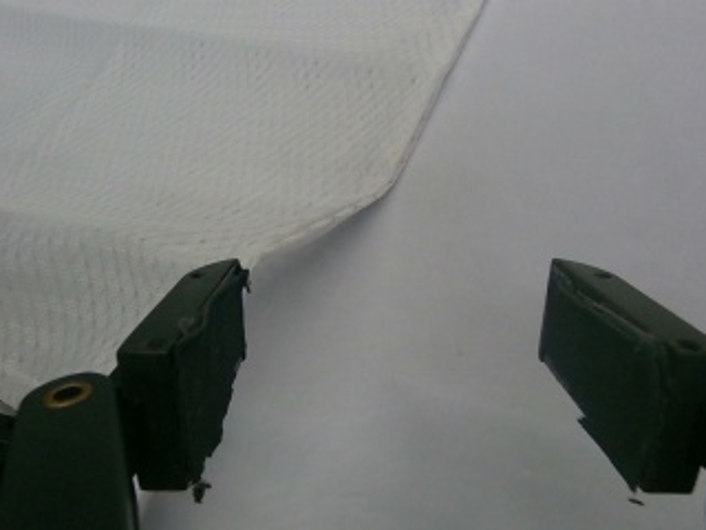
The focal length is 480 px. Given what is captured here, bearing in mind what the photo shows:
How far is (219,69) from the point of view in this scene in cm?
26.6

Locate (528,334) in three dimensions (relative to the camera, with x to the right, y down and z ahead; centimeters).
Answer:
(6.1, 2.4, 16.8)

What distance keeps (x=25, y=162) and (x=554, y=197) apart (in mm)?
259

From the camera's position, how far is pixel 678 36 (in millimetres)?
231

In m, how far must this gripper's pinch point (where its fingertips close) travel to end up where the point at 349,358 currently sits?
0.065

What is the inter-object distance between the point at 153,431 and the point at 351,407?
0.325 feet

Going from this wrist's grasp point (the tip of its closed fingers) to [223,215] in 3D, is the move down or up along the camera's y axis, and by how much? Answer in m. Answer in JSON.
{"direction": "up", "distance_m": 0.028}

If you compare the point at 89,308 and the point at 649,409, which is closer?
the point at 649,409

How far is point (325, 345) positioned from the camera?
0.175m

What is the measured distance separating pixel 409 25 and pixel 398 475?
227mm

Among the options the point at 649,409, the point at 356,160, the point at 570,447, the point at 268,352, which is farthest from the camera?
the point at 356,160

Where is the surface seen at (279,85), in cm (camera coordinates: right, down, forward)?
(-3.9, -9.5, 25.3)

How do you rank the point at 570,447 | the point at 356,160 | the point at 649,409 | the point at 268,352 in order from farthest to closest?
1. the point at 356,160
2. the point at 268,352
3. the point at 570,447
4. the point at 649,409

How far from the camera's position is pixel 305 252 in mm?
197

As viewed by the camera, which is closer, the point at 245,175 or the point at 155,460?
the point at 155,460

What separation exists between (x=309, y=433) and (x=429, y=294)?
0.065m

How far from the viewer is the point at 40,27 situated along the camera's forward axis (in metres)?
0.313

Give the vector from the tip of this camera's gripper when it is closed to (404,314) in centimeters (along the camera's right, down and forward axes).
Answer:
(1.0, 1.2, 6.5)

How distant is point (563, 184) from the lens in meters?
0.198

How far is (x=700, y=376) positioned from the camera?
0.218 ft

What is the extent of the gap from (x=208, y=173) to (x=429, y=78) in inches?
4.66

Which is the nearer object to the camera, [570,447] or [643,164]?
[570,447]

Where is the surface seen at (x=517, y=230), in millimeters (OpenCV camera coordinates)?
(65, -14, 190)

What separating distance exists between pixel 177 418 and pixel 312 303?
11.6 centimetres

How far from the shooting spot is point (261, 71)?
10.25 inches

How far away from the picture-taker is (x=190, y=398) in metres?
0.072

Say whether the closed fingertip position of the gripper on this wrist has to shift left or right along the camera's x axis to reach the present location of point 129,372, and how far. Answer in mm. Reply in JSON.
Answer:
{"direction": "left", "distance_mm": 41}
